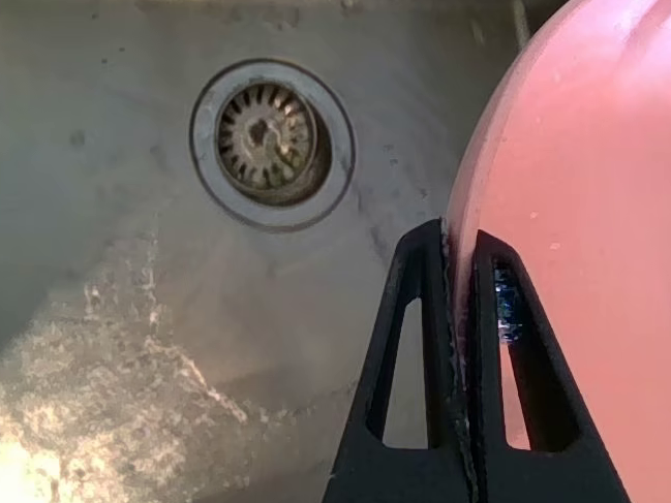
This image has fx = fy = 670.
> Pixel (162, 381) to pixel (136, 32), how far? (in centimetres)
Best guess: 20.9 centimetres.
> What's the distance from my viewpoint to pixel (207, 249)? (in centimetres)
About 42.8 centimetres from the camera.
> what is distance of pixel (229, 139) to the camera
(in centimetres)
Somewhere near 43.9 centimetres.
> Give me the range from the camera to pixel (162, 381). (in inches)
Somewhere near 16.1 inches.
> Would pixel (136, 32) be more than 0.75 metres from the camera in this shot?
No
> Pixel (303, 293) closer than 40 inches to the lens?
Yes
